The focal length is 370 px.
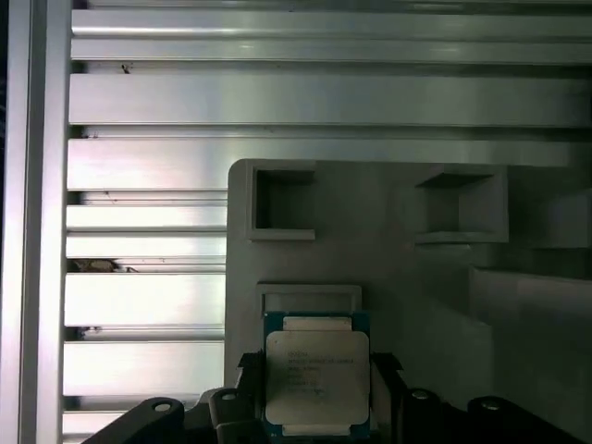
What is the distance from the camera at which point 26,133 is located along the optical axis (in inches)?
8.44

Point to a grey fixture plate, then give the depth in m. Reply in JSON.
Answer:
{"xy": [398, 240], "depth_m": 0.211}

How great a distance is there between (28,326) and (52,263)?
0.04 metres

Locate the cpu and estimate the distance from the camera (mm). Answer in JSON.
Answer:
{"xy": [317, 356], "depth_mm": 145}

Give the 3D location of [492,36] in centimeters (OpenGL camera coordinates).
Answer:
(12.3, 11.9, -22.6)

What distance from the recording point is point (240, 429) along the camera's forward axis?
0.295 feet

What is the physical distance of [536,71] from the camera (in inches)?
8.91

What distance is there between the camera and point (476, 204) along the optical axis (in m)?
0.19

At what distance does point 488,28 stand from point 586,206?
0.13 m

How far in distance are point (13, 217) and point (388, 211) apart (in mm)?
219

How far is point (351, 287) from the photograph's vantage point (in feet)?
0.65

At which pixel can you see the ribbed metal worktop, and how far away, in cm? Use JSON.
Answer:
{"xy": [148, 102], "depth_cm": 21.8}

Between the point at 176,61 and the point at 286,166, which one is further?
the point at 176,61

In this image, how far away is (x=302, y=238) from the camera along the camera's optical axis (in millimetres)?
173

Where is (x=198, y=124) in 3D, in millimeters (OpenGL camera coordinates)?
(-58, 61, -218)

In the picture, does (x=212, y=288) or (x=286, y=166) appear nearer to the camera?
(x=286, y=166)

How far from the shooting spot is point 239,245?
21.0cm

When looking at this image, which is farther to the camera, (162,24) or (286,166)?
(162,24)

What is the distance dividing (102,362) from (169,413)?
142 millimetres

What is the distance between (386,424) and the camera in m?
0.12
